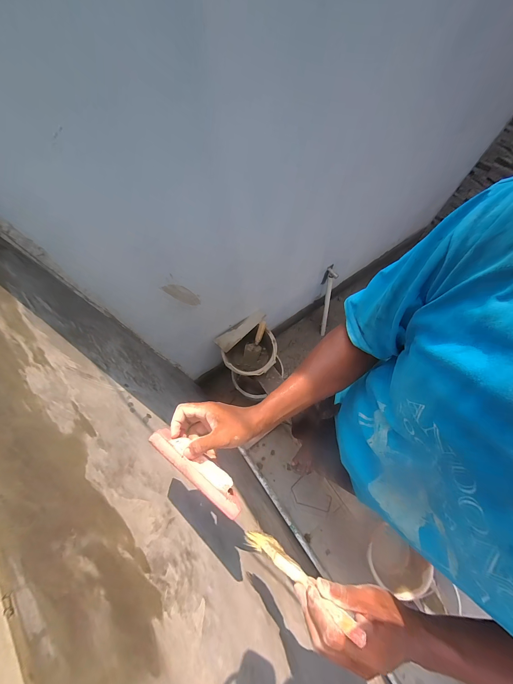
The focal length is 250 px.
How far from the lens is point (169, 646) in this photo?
23.9cm

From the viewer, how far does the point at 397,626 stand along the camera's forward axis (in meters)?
0.280

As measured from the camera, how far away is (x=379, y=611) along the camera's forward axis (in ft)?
0.931

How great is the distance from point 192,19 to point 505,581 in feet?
2.185

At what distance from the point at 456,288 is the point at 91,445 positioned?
427 millimetres

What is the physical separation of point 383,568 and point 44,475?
1.384m

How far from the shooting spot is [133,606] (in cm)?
23.2

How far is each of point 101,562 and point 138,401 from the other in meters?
0.355

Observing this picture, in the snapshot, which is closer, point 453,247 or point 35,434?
point 453,247

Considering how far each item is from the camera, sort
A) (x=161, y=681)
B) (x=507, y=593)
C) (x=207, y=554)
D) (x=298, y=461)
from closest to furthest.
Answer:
1. (x=507, y=593)
2. (x=161, y=681)
3. (x=207, y=554)
4. (x=298, y=461)

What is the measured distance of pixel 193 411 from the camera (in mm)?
378

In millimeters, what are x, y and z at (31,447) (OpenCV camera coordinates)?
(-211, 99, 235)

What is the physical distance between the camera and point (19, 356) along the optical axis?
0.982 feet

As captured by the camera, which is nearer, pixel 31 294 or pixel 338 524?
pixel 31 294

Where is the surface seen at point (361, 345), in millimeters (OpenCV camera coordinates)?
(156, 5, 371)

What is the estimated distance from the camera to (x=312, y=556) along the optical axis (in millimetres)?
1350

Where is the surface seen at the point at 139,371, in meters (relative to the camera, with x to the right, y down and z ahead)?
(-0.330, 0.083, 0.709)

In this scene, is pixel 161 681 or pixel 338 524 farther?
pixel 338 524

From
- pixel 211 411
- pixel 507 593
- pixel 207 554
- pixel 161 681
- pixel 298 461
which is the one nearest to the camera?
pixel 507 593

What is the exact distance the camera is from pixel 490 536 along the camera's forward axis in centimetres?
18.6

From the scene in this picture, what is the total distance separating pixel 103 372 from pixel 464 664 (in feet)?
2.059

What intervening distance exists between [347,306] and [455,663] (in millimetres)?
422

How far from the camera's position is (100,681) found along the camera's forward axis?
6.71 inches
